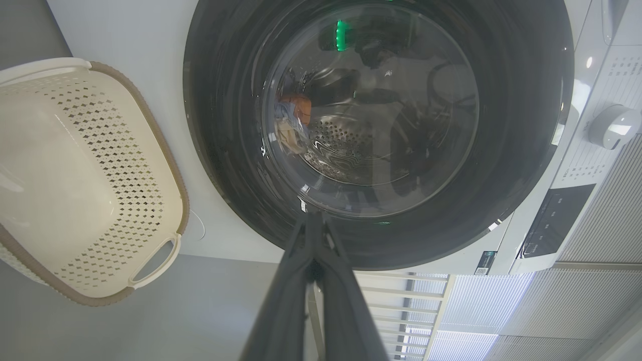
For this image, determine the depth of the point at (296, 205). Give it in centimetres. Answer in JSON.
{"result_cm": 39.7}
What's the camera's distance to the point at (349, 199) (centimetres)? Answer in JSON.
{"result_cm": 42.0}
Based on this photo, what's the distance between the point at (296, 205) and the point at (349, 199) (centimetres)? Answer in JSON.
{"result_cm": 9.1}
